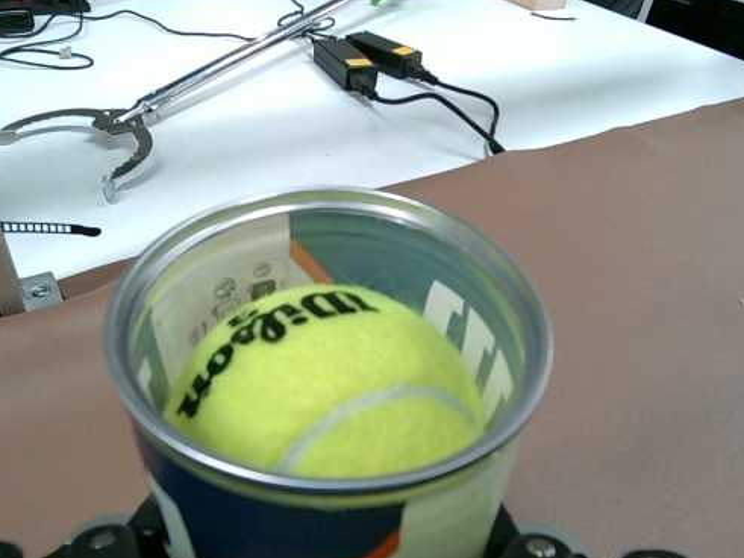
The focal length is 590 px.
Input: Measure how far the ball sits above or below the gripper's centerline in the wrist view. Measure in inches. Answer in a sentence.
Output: Viewed through the wrist-mounted camera, the ball is displaced vertically from the gripper's boresight by 1.8 inches up.
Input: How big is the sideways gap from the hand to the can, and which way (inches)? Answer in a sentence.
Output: The lateral move that lines the hand up with the can is 0.2 inches right.
